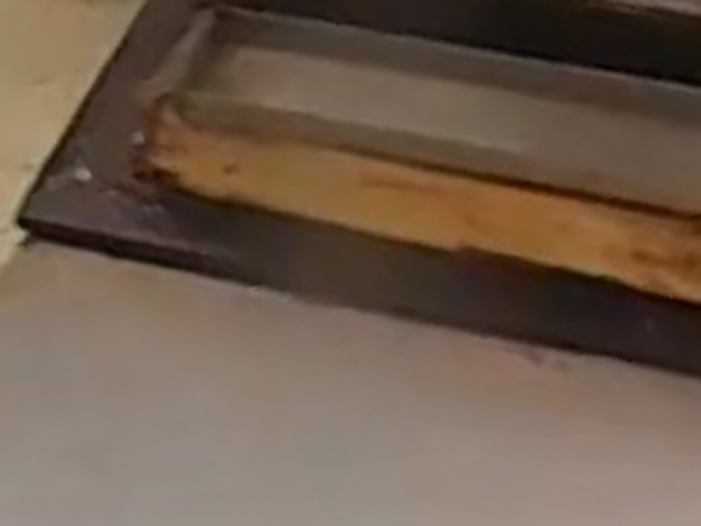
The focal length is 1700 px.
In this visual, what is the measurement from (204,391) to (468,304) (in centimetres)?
10.7

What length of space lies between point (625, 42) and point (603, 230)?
2.99 inches

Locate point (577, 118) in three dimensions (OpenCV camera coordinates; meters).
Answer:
(0.085, -0.054, 0.628)

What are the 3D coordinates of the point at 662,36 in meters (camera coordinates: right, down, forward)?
(0.119, -0.087, 0.641)

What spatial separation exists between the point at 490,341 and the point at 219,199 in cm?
12.1

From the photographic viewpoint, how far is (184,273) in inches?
26.99

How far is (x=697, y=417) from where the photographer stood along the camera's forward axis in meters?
0.615

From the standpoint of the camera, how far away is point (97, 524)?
0.623 meters

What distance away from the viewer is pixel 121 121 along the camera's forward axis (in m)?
0.716

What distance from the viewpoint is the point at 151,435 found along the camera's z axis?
0.646m

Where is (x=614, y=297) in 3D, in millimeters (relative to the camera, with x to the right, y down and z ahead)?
(101, 13, 643)

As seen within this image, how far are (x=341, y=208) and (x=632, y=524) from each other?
168 millimetres

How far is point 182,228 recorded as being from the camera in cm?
68.7

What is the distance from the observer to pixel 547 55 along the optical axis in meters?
0.649

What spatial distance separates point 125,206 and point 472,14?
6.31 inches

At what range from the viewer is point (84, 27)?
0.806m

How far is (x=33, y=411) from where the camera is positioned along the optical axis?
25.91 inches

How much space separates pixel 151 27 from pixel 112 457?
0.200 metres
